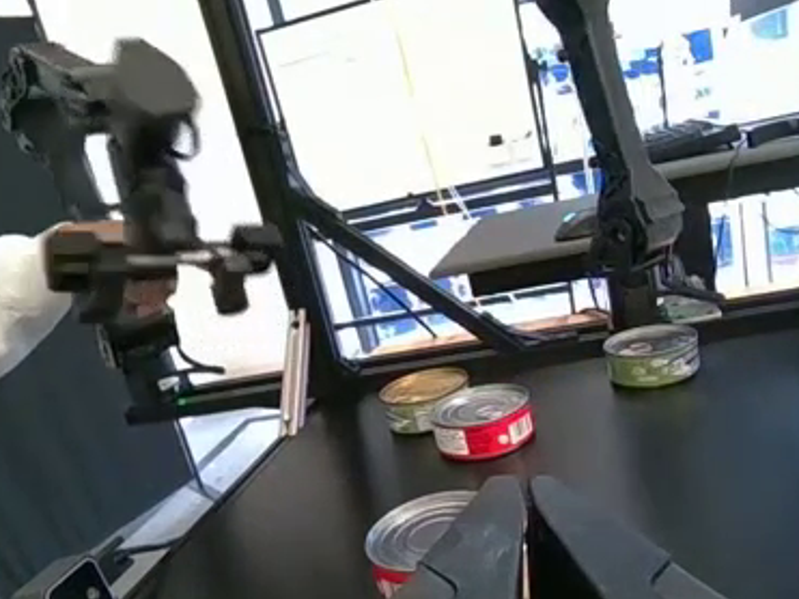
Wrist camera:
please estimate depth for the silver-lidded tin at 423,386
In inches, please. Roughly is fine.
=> 27 inches
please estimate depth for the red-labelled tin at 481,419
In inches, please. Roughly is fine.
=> 22 inches
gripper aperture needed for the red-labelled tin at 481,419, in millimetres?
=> 80 millimetres
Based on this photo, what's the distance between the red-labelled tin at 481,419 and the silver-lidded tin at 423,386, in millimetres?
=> 130 millimetres
